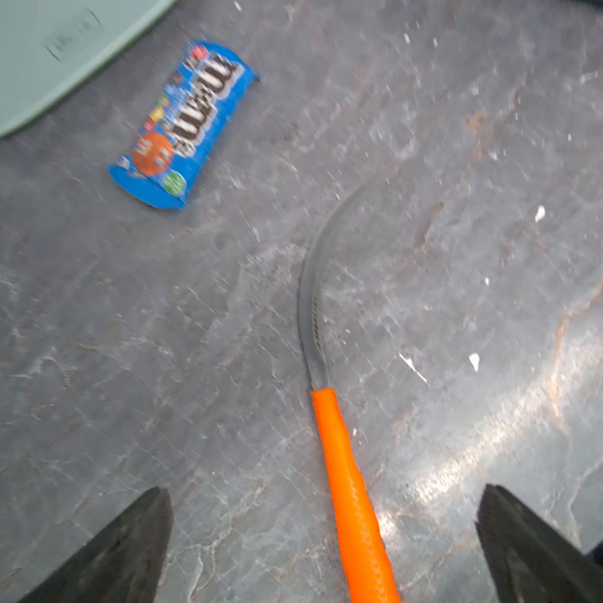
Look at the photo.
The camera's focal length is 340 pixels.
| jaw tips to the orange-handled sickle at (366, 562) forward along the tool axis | 5.7 centimeters. |
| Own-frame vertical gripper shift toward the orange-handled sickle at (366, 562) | Down. |
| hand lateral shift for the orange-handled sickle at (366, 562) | Right: 2.6 centimeters. |
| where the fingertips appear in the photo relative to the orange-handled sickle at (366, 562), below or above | Above. |
